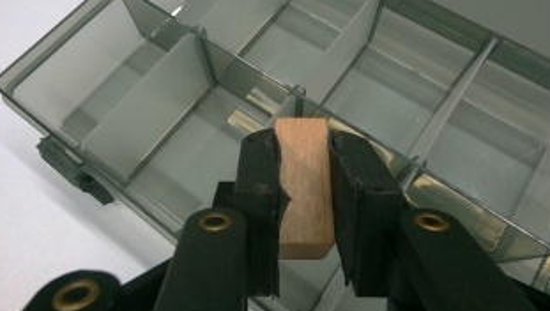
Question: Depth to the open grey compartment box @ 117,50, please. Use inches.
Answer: 7

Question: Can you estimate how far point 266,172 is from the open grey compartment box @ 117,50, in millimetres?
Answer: 138

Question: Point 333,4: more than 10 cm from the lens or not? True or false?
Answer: True.

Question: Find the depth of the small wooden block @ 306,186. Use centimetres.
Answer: 9

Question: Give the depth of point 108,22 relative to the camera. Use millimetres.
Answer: 169

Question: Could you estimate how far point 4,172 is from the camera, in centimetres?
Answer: 17

